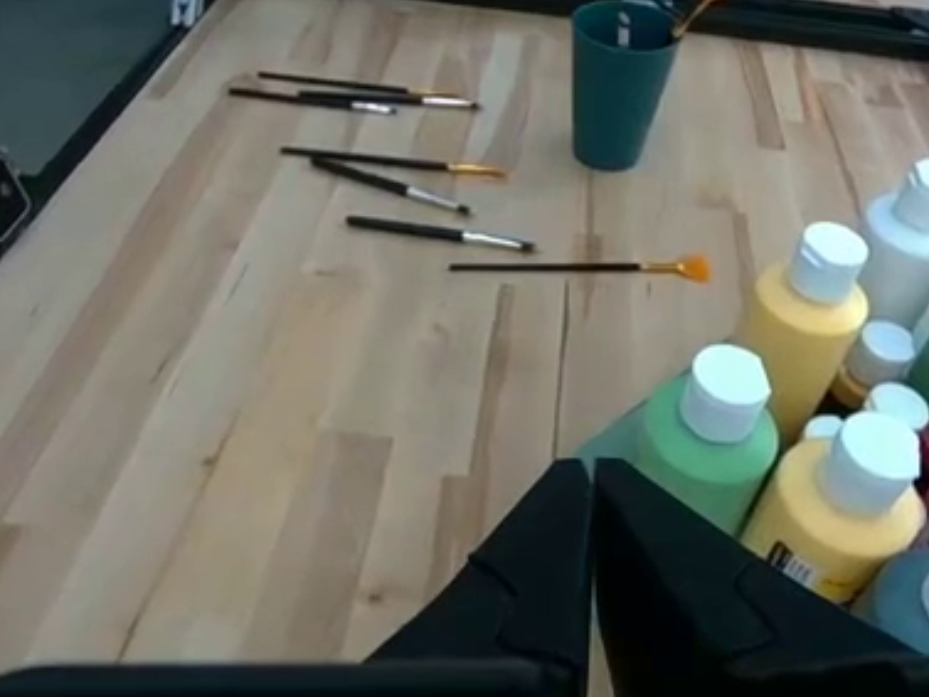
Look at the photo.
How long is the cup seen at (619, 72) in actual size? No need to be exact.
120 mm.
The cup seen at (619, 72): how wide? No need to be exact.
66 mm.
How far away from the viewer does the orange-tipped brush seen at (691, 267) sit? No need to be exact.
558 mm.
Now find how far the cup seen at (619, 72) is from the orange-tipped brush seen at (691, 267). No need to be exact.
146 mm.
